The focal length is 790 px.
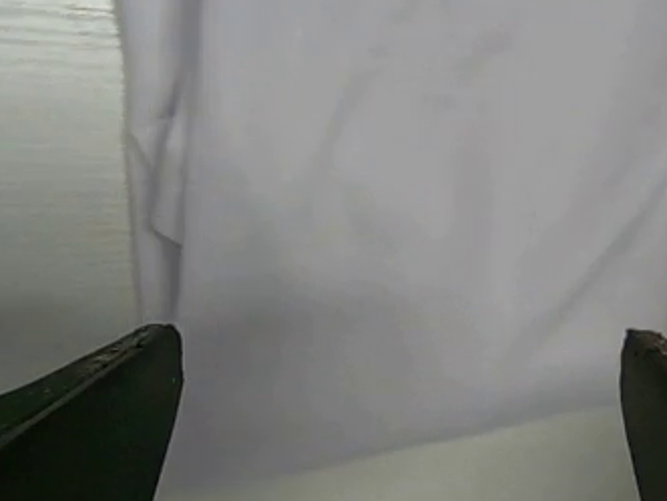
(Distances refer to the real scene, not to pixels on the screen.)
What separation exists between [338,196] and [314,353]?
0.060 m

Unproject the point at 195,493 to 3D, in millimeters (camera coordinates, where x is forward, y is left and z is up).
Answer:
(294, 50, -89)

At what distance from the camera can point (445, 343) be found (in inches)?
12.58

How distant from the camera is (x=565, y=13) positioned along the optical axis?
310mm

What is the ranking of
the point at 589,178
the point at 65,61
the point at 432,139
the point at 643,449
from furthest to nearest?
1. the point at 589,178
2. the point at 432,139
3. the point at 65,61
4. the point at 643,449

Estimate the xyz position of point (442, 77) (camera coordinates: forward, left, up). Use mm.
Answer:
(296, -42, 65)

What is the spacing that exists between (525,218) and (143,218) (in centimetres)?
15.1

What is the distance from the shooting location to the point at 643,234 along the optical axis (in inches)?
13.65

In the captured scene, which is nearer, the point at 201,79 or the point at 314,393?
the point at 201,79

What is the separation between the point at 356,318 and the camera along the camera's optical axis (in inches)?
11.95

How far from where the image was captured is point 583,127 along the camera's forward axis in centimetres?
32.3

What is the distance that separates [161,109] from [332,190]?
6.5 cm

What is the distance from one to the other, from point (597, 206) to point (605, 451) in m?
0.120

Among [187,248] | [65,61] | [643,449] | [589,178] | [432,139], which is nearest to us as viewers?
[643,449]

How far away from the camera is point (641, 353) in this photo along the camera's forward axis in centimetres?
13.0

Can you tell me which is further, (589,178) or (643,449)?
(589,178)

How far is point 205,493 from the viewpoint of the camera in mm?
296

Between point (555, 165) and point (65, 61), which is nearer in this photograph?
point (65, 61)

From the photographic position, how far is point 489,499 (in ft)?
1.129

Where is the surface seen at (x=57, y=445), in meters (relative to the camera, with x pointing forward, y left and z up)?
(0.107, 0.036, -0.026)

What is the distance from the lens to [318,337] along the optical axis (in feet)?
0.983

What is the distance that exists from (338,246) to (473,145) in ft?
0.220

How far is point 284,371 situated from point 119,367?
0.172m
